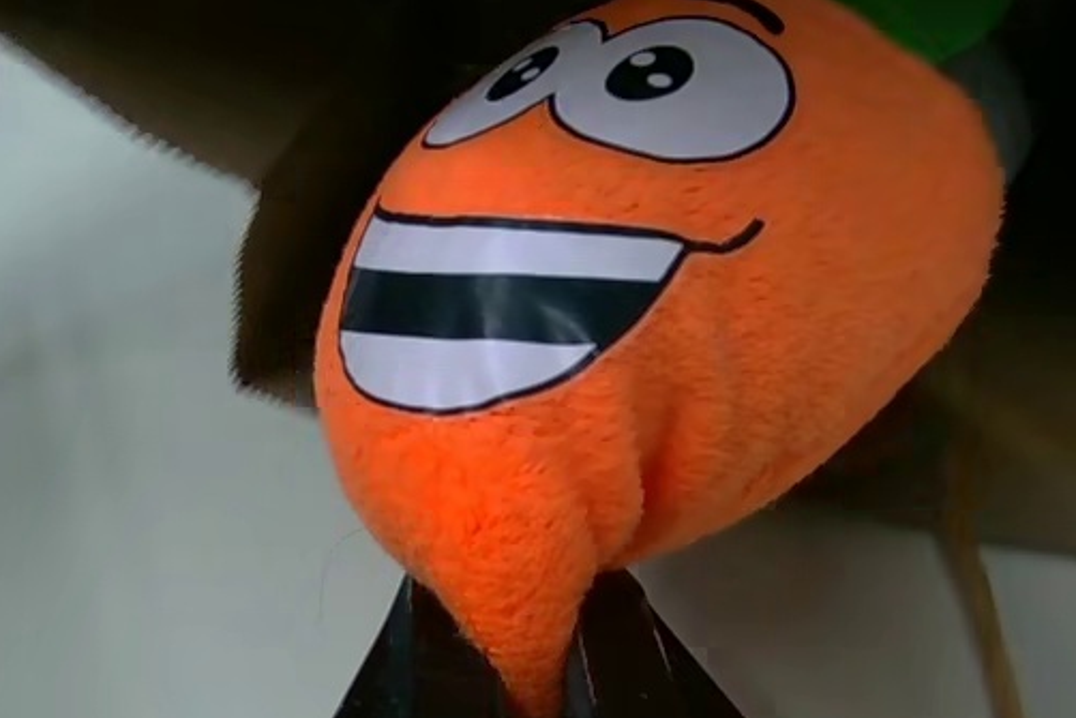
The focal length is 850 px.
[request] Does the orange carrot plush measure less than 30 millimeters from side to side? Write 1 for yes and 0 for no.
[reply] 0
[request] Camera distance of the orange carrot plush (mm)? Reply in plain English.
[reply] About 73 millimeters from the camera.
